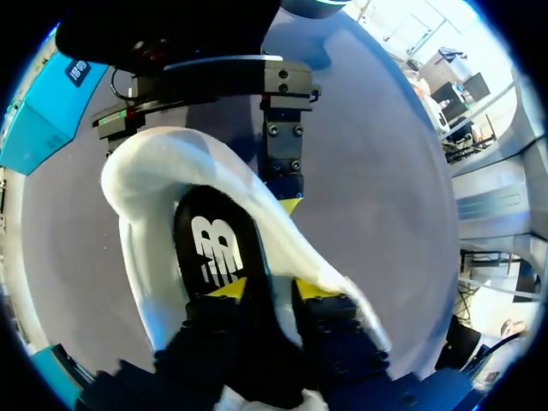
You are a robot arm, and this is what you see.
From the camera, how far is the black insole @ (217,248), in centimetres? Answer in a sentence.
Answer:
Seen from the camera, the black insole @ (217,248) lies at a depth of 11.0 cm.
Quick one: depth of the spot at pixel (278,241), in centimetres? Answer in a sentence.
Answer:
From where the picture was taken, the spot at pixel (278,241) is about 8.1 cm away.
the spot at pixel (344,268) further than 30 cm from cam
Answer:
no
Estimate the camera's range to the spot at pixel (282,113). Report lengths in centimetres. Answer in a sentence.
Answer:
From the lens, the spot at pixel (282,113) is about 8.7 cm away.
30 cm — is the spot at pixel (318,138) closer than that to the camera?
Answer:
yes
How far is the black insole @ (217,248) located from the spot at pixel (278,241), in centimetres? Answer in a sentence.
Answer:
The black insole @ (217,248) and the spot at pixel (278,241) sit about 4.8 cm from each other.
